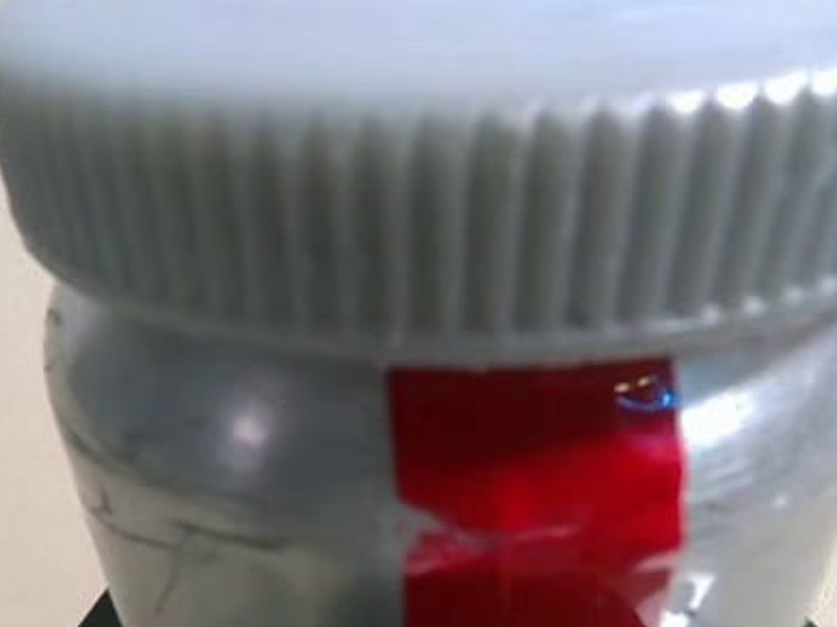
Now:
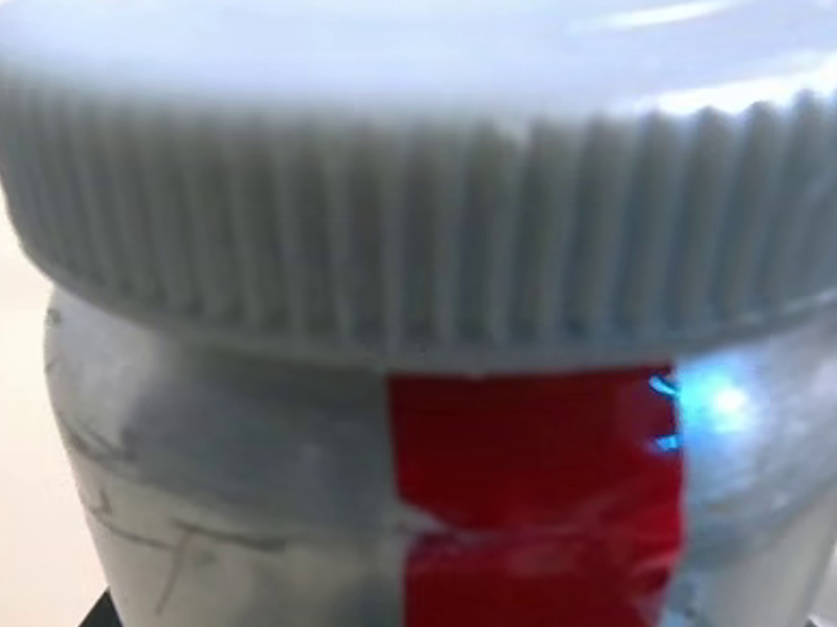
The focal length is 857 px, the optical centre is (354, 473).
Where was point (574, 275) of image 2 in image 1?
moved
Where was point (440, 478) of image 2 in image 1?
moved
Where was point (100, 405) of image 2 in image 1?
moved
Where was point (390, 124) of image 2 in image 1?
moved
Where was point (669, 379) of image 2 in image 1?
moved
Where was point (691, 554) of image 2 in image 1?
moved
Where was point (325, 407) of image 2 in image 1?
moved
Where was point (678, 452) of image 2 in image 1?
moved
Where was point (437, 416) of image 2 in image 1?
moved
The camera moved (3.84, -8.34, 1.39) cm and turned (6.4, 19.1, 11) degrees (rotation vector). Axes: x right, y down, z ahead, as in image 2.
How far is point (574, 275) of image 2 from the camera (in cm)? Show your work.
In image 1: it moved, so can't triangulate
Depth ~ 4.8 cm
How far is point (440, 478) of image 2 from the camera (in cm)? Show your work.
In image 1: it moved, so can't triangulate
Depth ~ 5.3 cm
